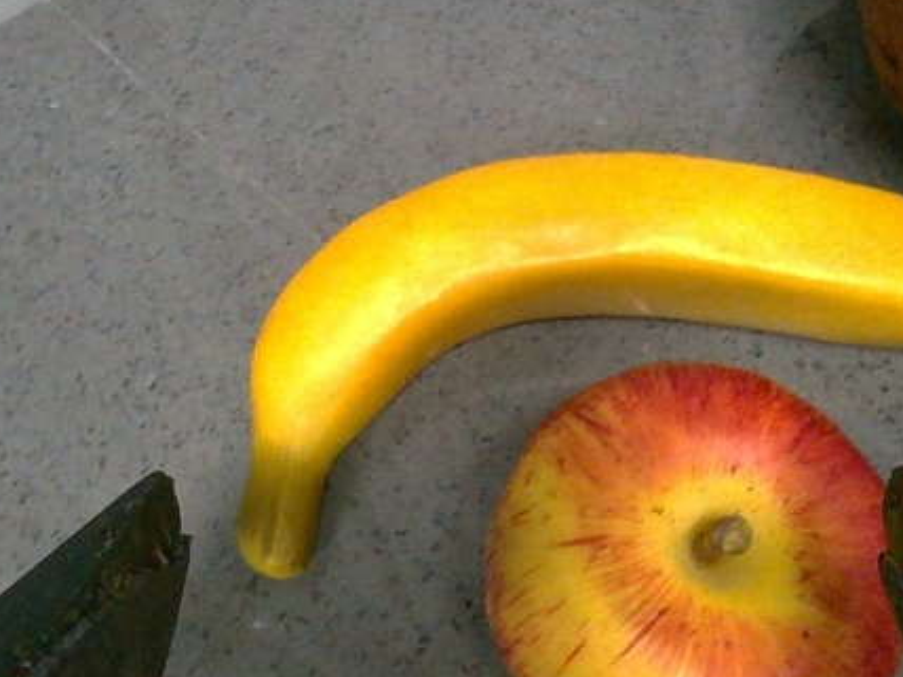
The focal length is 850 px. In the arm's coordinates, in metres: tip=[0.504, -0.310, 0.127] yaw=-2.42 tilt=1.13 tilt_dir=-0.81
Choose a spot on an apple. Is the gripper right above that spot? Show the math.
Apple: pixel (693, 578)
Going straight down, the gripper lands at: (520, 552)
Error right in the image ≈ 0.025 m
Error up in the image ≈ -0.005 m
Image right, in the arm's axes = (cos(yaw), sin(yaw)) = (cos(-2.42), sin(-2.42)) = (-0.751, -0.661)
Image up, in the arm's axes = (-sin(yaw), cos(yaw)) = (0.661, -0.751)
Move = error right × image right + error up × image up = 0.025 × (-0.751, -0.661) + (-0.005) × (0.661, -0.751) = (-0.022, -0.013) m
New position = tip + move = (0.504, -0.310) + (-0.022, -0.013) = (0.482, -0.323) m
Distance to move = √((-0.022)² + (-0.013)²) = 0.026 m
Lined up (within 0.02 m)? 0.026 ≥ 0.02, so no
